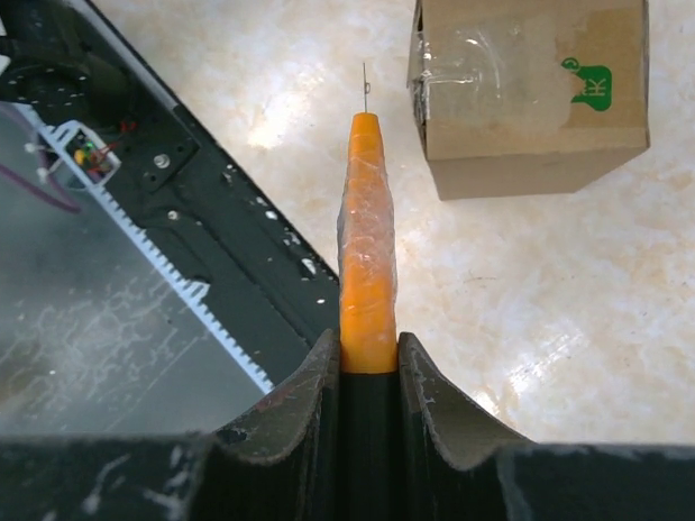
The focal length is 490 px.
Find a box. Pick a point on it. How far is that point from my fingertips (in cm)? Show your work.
Where the fingertips would meet: pixel (374, 340), depth ≈ 14.9 cm
Box: pixel (528, 78), depth ≈ 25.4 cm
Forward = object depth - fingertip depth = 25.4 - 14.9 = 10.5 cm
Right of the fingertips ≈ 7.8 cm
Down from the fingertips ≈ -12.3 cm
Total distance = sqrt(forward^2 + right^2 + down^2) = sqrt(10.5^2 + 7.8^2 + (-12.3)^2) = 18.0 cm
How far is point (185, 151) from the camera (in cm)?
47.2
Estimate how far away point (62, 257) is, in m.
0.503
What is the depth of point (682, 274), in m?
0.415
